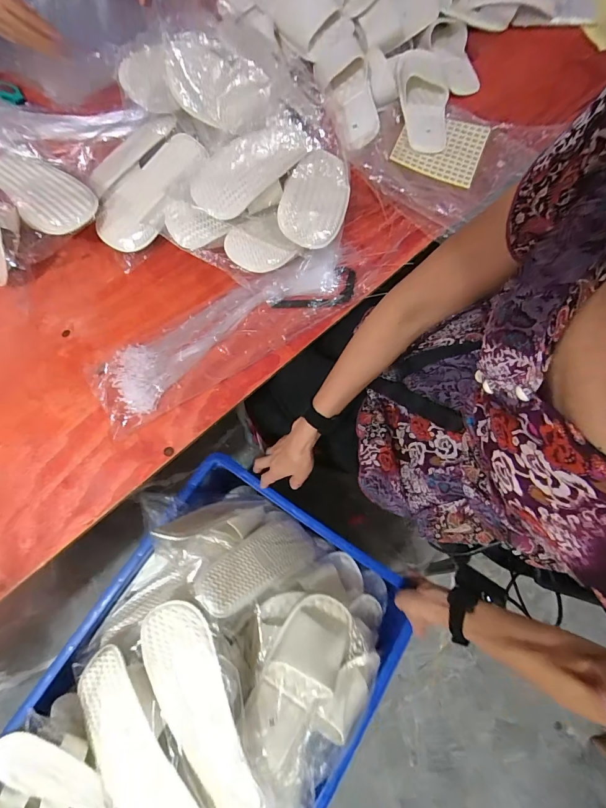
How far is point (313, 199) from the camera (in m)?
0.62
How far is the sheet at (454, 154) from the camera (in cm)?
74.6
